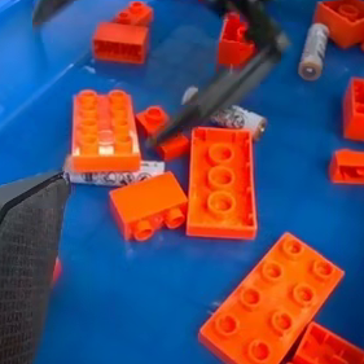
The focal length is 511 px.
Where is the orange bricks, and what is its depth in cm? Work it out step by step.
Position in the image: (223, 180)
Opposite edges: (189, 181), (252, 184)
Size in the image = √((252 − 189)² + (184 − 181)²) = 63 px
Real size ≈ 2.8 cm
Depth = focal length × real size ÷ size in the image = 511 × 2.8 ÷ 63 = 22.7 cm
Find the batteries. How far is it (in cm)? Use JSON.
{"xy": [314, 51], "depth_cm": 29.4}
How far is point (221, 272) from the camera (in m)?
0.21
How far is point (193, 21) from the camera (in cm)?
32.9
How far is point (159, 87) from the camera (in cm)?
28.4
